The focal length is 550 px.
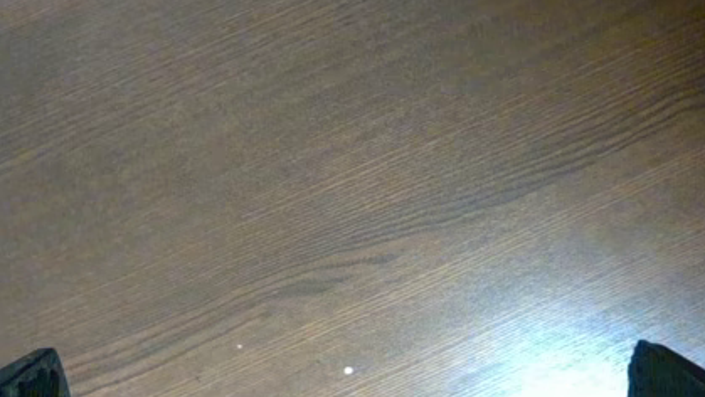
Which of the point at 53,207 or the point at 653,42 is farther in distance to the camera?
the point at 653,42

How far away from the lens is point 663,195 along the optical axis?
417 mm

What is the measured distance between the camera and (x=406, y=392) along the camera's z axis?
397 millimetres

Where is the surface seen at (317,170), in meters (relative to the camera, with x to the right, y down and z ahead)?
(-0.026, -0.021, 0.401)

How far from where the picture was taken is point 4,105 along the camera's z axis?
389mm

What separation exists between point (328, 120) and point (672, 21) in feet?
0.906

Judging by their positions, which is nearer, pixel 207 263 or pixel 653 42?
pixel 207 263

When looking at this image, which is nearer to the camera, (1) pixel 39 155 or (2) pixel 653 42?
(1) pixel 39 155

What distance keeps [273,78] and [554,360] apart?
11.47 inches

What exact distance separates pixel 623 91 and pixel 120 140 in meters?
0.379

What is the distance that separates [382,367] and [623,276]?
0.621 ft

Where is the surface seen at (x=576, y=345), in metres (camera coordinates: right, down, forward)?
(0.162, 0.107, 0.407)

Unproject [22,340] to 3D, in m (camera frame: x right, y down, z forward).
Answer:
(-0.237, 0.102, 0.382)

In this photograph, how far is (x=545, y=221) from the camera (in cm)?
41.0

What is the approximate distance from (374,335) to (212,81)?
221mm

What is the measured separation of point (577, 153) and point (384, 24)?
17.4 centimetres

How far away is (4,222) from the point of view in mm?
385

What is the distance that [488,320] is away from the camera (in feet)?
1.324

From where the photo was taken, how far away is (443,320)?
1.318 ft

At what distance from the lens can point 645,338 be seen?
410 millimetres

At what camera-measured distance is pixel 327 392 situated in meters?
0.394
